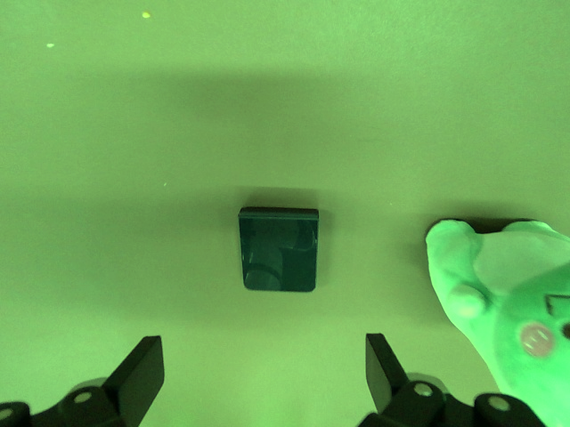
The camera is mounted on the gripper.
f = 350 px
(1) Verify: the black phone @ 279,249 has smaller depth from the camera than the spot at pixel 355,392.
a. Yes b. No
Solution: a
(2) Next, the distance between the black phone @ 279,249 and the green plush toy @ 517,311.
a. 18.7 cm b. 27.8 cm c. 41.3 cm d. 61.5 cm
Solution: a
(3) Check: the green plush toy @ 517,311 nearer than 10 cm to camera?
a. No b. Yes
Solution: a
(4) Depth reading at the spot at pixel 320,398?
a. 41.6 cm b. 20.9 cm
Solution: a
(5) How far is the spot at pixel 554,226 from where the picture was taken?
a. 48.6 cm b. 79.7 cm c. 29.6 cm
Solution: c
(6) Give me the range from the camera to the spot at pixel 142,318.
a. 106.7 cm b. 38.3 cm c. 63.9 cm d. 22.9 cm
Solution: b
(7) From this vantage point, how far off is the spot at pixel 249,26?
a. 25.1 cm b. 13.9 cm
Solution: a
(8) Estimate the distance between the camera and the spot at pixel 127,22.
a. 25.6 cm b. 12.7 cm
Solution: a
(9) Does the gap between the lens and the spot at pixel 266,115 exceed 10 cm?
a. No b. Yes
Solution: b
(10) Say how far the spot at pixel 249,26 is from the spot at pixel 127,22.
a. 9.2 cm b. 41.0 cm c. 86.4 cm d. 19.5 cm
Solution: a
